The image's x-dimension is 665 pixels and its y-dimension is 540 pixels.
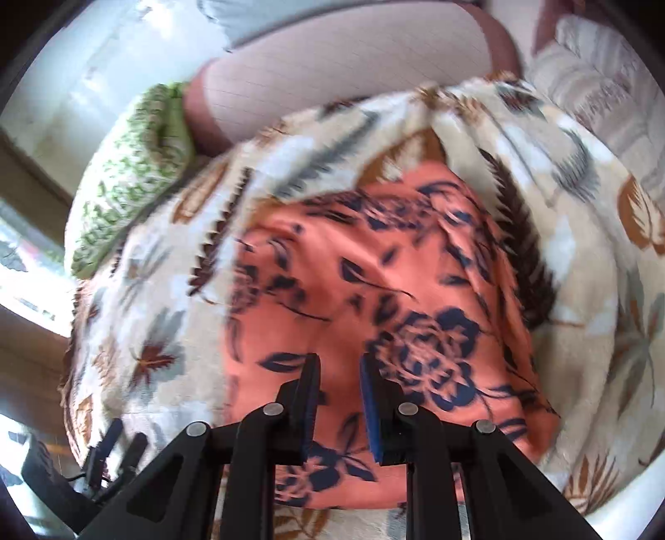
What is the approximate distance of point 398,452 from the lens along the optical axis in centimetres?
6.4

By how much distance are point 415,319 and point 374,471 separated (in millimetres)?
99

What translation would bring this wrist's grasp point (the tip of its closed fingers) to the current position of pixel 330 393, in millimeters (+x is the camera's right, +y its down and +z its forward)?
(-6, 26, 18)

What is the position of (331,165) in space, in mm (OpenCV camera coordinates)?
(-8, -174, 320)

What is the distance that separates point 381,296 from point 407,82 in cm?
48.5

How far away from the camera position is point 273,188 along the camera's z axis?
33.6 cm

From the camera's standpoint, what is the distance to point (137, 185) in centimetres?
37.9

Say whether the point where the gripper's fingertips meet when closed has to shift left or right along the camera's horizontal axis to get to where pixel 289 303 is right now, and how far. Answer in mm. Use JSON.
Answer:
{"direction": "left", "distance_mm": 36}

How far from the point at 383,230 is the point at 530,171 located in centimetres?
20.9

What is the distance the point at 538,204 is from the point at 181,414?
17.96 inches

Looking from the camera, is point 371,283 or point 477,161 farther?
point 477,161

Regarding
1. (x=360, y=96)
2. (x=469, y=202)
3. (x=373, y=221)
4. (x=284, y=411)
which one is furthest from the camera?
(x=360, y=96)

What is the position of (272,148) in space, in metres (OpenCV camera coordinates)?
(-0.116, -0.254, 0.390)

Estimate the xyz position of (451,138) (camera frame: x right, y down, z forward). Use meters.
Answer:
(0.154, -0.206, 0.273)

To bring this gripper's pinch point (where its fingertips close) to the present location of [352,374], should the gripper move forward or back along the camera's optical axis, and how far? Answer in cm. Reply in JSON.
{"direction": "forward", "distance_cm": 2.6}

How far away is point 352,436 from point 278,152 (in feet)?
1.374

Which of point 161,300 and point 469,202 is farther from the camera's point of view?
point 161,300

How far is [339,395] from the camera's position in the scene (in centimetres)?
14.7

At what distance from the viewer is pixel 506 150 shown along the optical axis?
232 mm

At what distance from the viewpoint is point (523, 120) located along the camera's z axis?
24.6 centimetres

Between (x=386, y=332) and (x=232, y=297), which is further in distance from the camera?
(x=232, y=297)

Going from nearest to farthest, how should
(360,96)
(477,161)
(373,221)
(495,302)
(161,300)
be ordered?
(495,302) < (373,221) < (477,161) < (161,300) < (360,96)

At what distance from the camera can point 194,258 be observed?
0.332 m

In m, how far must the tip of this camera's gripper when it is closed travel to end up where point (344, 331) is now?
0.041

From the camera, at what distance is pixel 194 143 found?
18.23 inches

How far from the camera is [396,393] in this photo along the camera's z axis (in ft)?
0.285

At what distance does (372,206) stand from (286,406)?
18.3 cm
